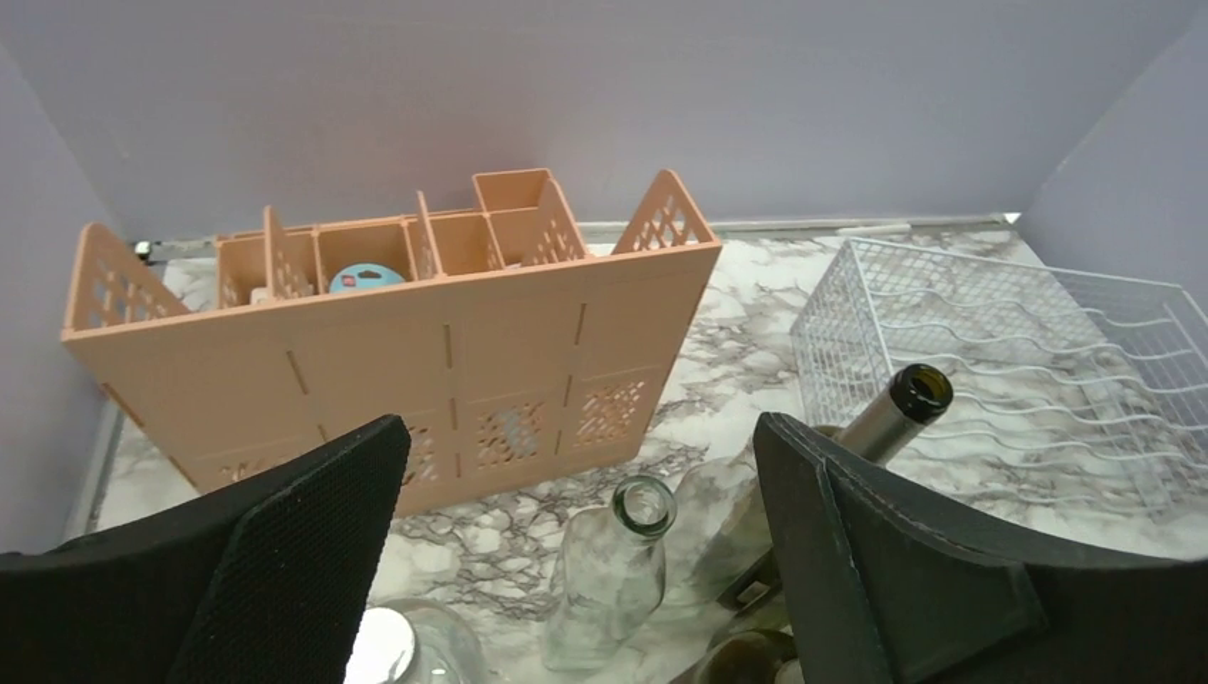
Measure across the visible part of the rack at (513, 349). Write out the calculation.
True size ≈ 32.2 cm
Edge pixels: (103, 388), (694, 311)
Size in the image = √((694 − 103)² + (388 − 311)²) = 596 px
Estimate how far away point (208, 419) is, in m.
0.334
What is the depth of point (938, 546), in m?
0.072
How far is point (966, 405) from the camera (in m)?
0.686
